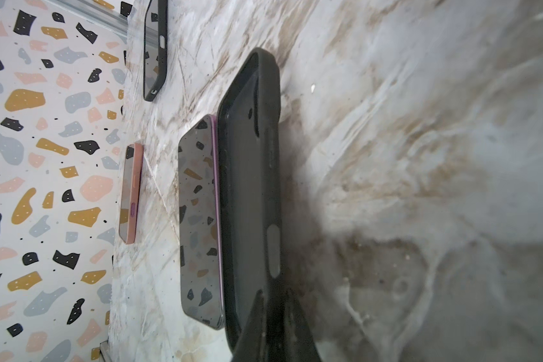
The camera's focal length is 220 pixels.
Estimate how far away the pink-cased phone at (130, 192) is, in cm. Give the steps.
Actual size ≈ 14.5 cm
Endpoints: (126, 243), (135, 143)
Size in pixels = √((135 - 126)² + (243 - 143)²) = 100 px
Depth = focal length × actual size / size in pixels = 220 × 14.5 / 100 = 31.9 cm
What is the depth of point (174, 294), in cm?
21.5
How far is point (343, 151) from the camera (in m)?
0.098
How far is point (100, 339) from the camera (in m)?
0.460
